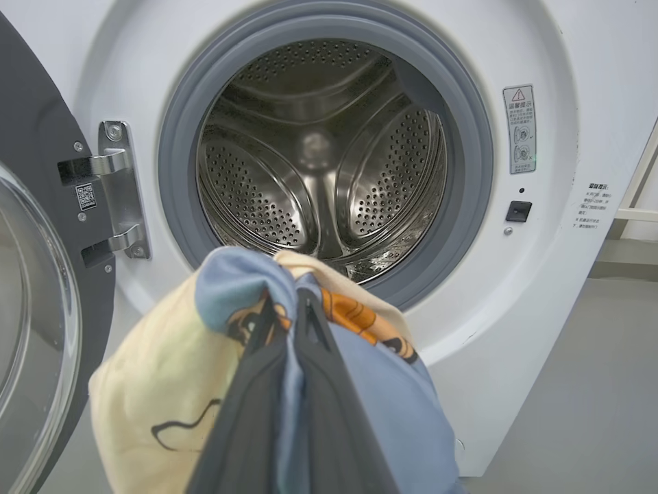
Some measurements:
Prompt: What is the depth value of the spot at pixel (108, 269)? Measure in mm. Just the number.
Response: 294

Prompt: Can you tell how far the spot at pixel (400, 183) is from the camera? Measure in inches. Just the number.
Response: 26.5

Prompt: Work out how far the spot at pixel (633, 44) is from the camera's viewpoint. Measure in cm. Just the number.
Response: 27.3

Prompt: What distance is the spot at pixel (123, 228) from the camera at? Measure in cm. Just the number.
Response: 31.0

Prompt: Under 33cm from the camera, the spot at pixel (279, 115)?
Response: no

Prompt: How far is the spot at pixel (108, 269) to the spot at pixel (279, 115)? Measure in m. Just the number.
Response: 0.413

